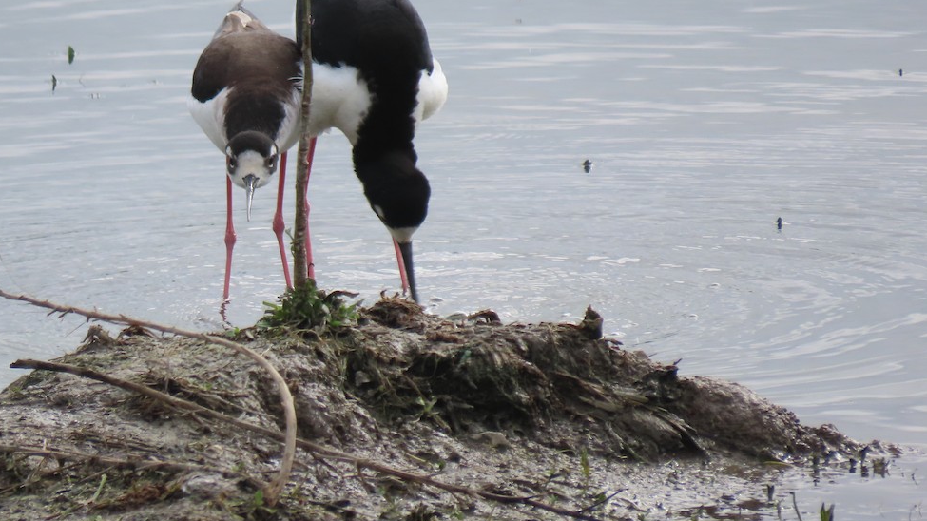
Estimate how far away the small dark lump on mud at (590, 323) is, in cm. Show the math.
Edges: (590, 306), (590, 339)
Actual size ≈ 10.5 cm
Size in pixels = 339 - 306 = 33 px
Focal length ≈ 3470 px
Depth = focal length * actual size / size in pixels = 3470 * 10.5 / 33 = 1104.1 cm
